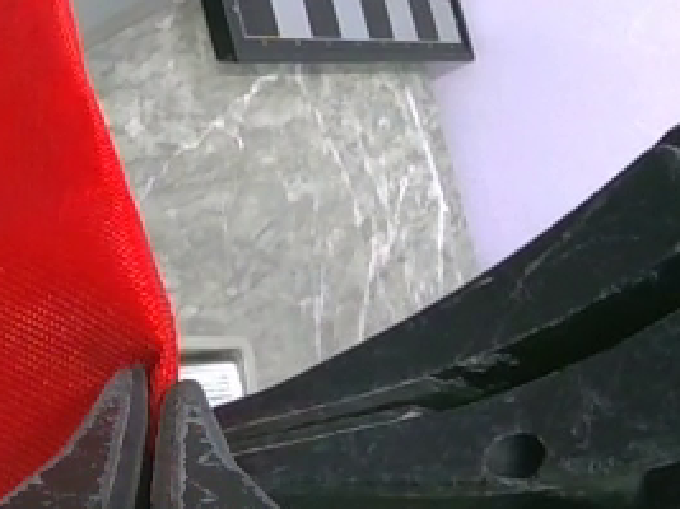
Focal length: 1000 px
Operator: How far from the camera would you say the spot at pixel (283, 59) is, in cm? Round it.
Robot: It's about 63 centimetres away.
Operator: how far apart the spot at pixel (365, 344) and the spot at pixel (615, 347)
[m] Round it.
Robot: It comes to 0.04 metres.
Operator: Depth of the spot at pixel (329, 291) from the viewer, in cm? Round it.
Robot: The camera is 65 centimetres from the spot at pixel (329, 291).
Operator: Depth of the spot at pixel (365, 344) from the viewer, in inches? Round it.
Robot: Maybe 7 inches.
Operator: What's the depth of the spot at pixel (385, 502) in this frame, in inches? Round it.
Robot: Looks like 6 inches.
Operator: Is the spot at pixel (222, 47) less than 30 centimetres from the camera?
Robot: Nope.
